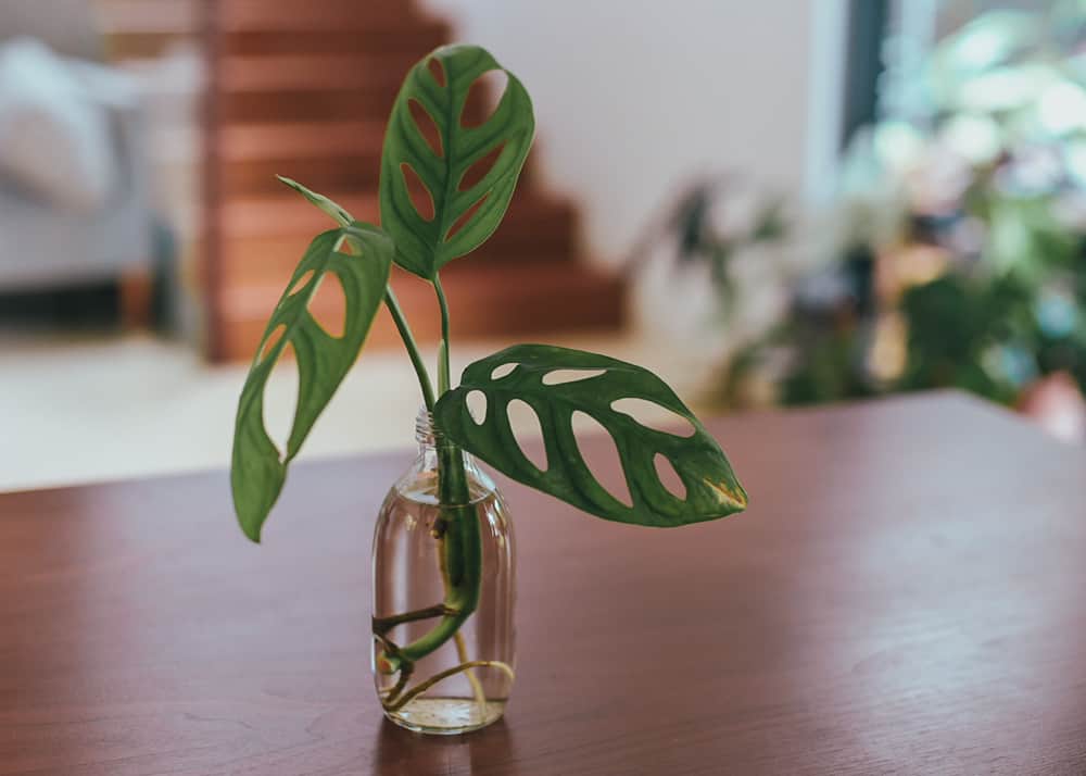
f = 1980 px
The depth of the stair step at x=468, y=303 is 3.75 metres.
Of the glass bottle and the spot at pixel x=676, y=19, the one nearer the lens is the glass bottle.
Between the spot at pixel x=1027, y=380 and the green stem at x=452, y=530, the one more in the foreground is the green stem at x=452, y=530.
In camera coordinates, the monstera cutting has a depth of 0.91 metres.
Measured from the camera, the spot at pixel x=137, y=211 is 3.77 metres away.
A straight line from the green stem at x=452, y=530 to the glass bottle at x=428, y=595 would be 0.03 metres long.
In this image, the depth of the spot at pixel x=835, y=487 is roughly 1.29 metres.
